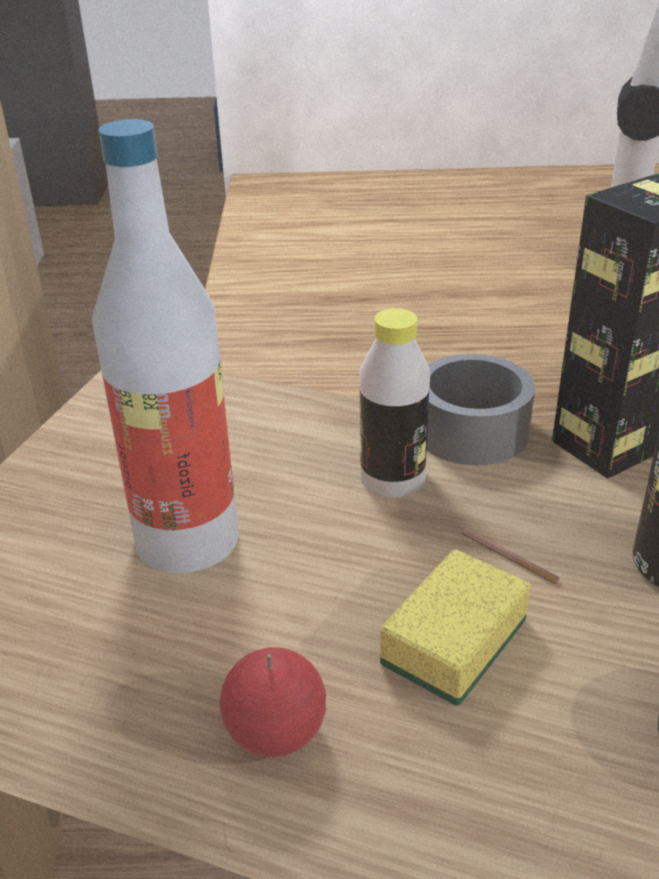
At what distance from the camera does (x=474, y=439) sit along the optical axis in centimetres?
74.2

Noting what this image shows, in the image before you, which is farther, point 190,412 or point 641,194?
point 641,194

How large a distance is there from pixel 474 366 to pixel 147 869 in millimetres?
1034

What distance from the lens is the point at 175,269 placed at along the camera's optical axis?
1.822 feet

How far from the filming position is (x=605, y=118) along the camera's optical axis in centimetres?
128.3

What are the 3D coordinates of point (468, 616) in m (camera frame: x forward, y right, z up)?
(0.576, 0.085, -0.109)

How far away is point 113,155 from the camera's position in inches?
20.25

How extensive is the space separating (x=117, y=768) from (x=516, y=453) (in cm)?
39.8

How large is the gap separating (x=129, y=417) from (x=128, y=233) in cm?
11.7

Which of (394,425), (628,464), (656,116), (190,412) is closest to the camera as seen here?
(190,412)

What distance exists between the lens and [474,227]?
3.770 ft

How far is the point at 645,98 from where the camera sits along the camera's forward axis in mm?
918

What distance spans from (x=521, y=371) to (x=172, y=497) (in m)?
0.32

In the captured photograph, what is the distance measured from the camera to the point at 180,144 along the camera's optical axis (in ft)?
13.91

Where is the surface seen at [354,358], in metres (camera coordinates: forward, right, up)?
(0.901, 0.024, 0.078)

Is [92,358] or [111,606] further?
[92,358]

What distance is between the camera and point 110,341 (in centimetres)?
56.2

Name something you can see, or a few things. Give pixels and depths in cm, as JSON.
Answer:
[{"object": "bottle", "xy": [161, 371], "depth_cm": 56.7}]
